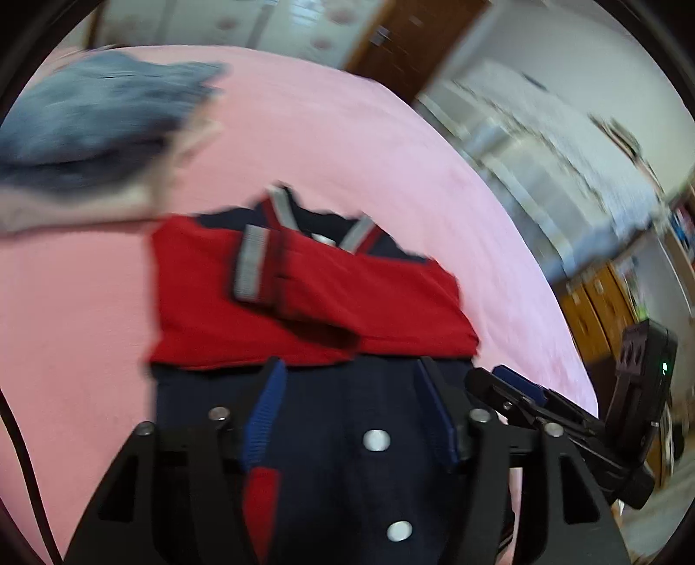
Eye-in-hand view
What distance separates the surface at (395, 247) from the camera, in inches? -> ~11.9 in.
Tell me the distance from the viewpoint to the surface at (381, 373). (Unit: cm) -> ~20.4 cm.
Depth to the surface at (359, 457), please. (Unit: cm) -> ~15.8 cm.
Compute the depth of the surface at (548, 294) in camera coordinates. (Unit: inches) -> ~19.7 in.
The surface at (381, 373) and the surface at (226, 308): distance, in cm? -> ~12.6 cm.
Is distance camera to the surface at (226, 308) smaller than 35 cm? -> Yep.
